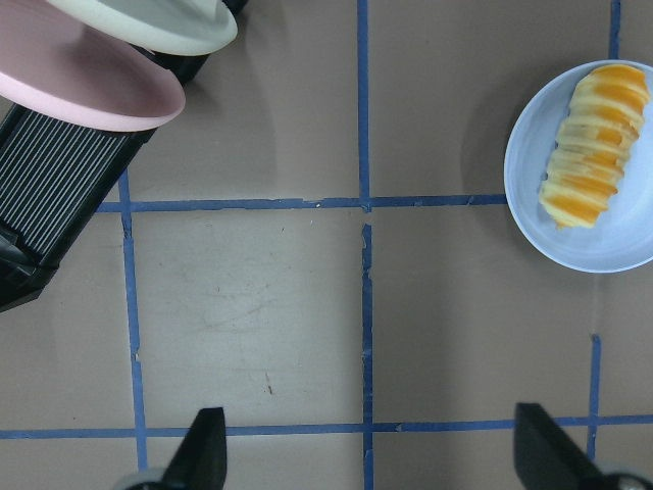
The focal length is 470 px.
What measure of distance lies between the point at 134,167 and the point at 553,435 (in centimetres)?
44.6

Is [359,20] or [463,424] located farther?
[463,424]

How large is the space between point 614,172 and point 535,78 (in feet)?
0.39

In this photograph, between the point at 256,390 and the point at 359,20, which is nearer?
the point at 359,20

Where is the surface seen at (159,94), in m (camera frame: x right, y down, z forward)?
(-0.144, -0.129, 0.401)

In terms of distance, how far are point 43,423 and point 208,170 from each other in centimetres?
32.2

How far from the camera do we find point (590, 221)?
43.6 centimetres

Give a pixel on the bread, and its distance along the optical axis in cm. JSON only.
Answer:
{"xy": [592, 157], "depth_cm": 42.6}

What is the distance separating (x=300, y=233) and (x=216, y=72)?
175 mm

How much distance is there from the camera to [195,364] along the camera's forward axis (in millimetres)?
495

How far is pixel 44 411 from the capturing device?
0.50 m

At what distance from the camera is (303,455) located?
509 millimetres

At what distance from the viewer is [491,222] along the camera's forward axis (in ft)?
1.57

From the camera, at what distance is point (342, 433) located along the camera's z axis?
1.660 feet

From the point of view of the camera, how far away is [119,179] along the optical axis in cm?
46.9

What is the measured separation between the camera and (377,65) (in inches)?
18.08

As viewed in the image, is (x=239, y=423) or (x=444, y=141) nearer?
(x=444, y=141)

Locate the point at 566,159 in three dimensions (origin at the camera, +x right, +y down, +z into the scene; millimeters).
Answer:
(220, -81, 437)
